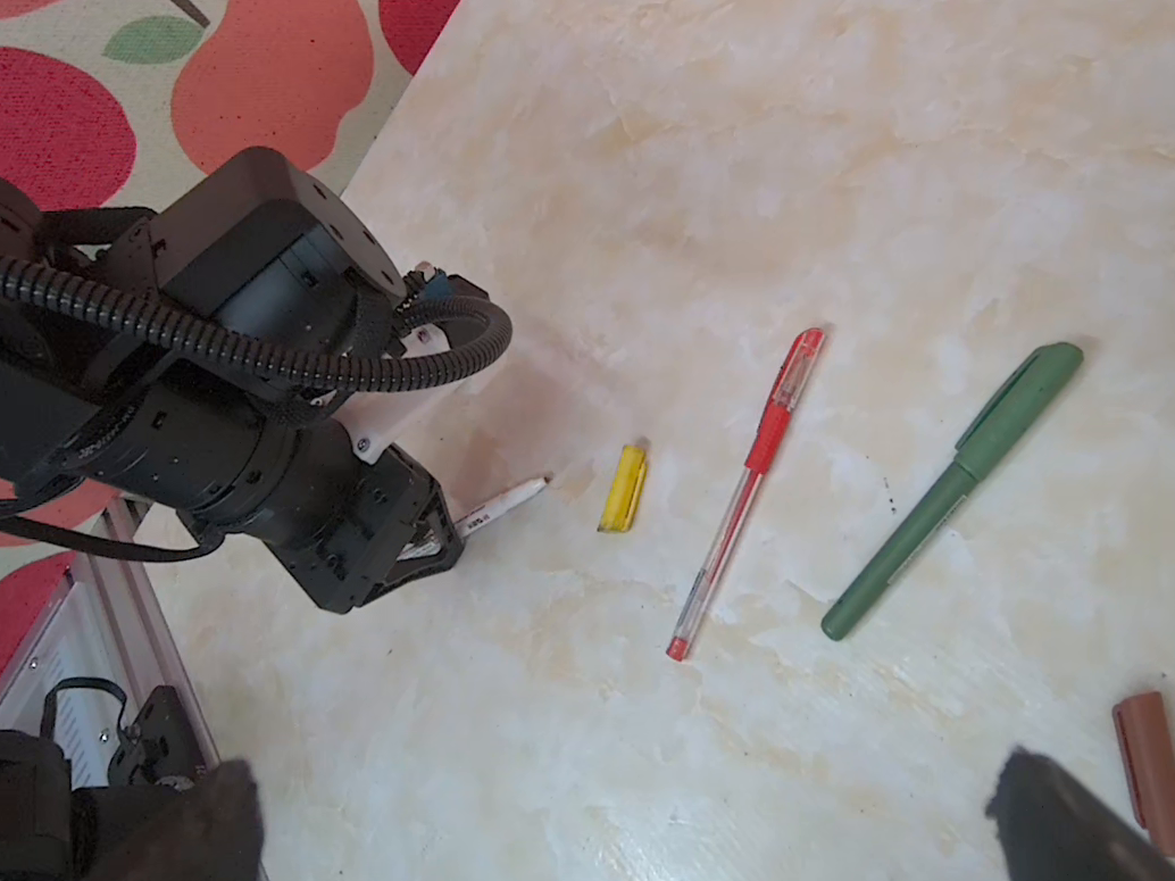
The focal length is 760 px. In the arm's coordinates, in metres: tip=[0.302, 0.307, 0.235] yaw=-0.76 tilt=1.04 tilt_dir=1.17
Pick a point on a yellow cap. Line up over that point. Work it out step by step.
Yellow cap: pixel (623, 488)
Spot straight below the gripper: (962, 802)
Offset right in the picture ≈ -0.132 m
Offset up in the picture ≈ 0.127 m
Picture right, in the arm's axes = (cos(yaw), sin(yaw)) = (cos(-0.76), sin(-0.76)) = (0.725, -0.689)
Picture up, in the arm's axes = (-sin(yaw), cos(yaw)) = (0.689, 0.725)
Move = offset right × picture right + offset up × picture up = -0.132 × (0.725, -0.689) + 0.127 × (0.689, 0.725) = (-0.008, 0.183) m
New position = tip + move = (0.302, 0.307) + (-0.008, 0.183) = (0.294, 0.490) m
Distance to move = √((-0.008)² + 0.183²) = 0.183 m
Lined up before moving (within 0.02 m)? 0.183 ≥ 0.02, so no
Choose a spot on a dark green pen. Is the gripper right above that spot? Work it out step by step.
Dark green pen: pixel (941, 501)
Spot straight below the gripper: (962, 802)
Offset right in the picture ≈ 0.012 m (as if seen from straight overhead; perspective puts the point's pixel left of the landing spot)
Offset up in the picture ≈ 0.095 m
Picture right, in the arm's axes = (cos(yaw), sin(yaw)) = (cos(-0.76), sin(-0.76)) = (0.725, -0.689)
Picture up, in the arm's axes = (-sin(yaw), cos(yaw)) = (0.689, 0.725)
Move = offset right × picture right + offset up × picture up = 0.012 × (0.725, -0.689) + 0.095 × (0.689, 0.725) = (0.074, 0.061) m
New position = tip + move = (0.302, 0.307) + (0.074, 0.061) = (0.376, 0.368) m
Distance to move = √(0.074² + 0.061²) = 0.096 m
Lined up (within 0.02 m)? 0.096 ≥ 0.02, so no
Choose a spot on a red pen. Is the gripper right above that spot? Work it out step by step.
Red pen: pixel (747, 483)
Spot straight below the gripper: (962, 802)
Offset right in the picture ≈ -0.068 m
Offset up in the picture ≈ 0.118 m
Picture right, in the arm's axes = (cos(yaw), sin(yaw)) = (cos(-0.76), sin(-0.76)) = (0.725, -0.689)
Picture up, in the arm's axes = (-sin(yaw), cos(yaw)) = (0.689, 0.725)
Move = offset right × picture right + offset up × picture up = -0.068 × (0.725, -0.689) + 0.118 × (0.689, 0.725) = (0.032, 0.132) m
New position = tip + move = (0.302, 0.307) + (0.032, 0.132) = (0.334, 0.439) m
Distance to move = √(0.032² + 0.132²) = 0.136 m
Lined up (within 0.02 m)? 0.136 ≥ 0.02, so no
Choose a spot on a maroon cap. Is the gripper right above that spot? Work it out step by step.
Maroon cap: pixel (1153, 774)
Spot straight below the gripper: (962, 802)
Offset right in the picture ≈ 0.057 m
Offset up in the picture ≈ 0.008 m
Picture right, in the arm's axes = (cos(yaw), sin(yaw)) = (cos(-0.76), sin(-0.76)) = (0.725, -0.689)
Picture up, in the arm's axes = (-sin(yaw), cos(yaw)) = (0.689, 0.725)
Move = offset right × picture right + offset up × picture up = 0.057 × (0.725, -0.689) + 0.008 × (0.689, 0.725) = (0.047, -0.033) m
New position = tip + move = (0.302, 0.307) + (0.047, -0.033) = (0.349, 0.274) m
Distance to move = √(0.047² + (-0.033)²) = 0.057 m
Lined up (within 0.02 m)? 0.057 ≥ 0.02, so no
